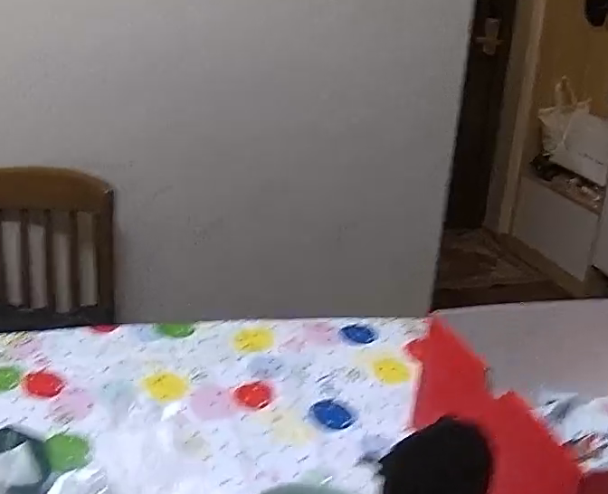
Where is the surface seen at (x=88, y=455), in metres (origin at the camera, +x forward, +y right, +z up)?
(0.473, -0.164, -0.150)

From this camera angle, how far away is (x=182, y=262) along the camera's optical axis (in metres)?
1.33

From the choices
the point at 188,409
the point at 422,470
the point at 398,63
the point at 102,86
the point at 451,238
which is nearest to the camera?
the point at 422,470

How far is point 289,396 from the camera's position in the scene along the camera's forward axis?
22.14 inches

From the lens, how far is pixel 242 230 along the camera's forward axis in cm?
134.6

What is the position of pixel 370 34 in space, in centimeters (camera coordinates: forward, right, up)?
(127.8, 12.1, 41.8)

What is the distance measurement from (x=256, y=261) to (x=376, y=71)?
450mm

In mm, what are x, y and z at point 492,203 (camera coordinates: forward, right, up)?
(3211, 904, 231)

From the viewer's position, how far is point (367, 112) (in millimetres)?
1336

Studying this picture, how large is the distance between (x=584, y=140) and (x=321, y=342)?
8.061ft

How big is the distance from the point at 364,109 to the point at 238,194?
0.30m

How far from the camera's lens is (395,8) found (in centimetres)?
127.2

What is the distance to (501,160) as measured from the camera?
122.73 inches

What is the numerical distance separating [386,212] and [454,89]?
298mm

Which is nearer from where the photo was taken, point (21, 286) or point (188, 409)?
point (188, 409)

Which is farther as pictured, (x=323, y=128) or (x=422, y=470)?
(x=323, y=128)

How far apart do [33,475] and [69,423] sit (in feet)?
0.28

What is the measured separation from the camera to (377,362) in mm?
627

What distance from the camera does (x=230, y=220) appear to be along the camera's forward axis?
1.33m

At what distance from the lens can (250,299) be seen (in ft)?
4.58

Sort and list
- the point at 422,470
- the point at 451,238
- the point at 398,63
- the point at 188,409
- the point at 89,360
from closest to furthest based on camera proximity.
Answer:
the point at 422,470
the point at 188,409
the point at 89,360
the point at 398,63
the point at 451,238

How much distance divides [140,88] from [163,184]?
0.19 m
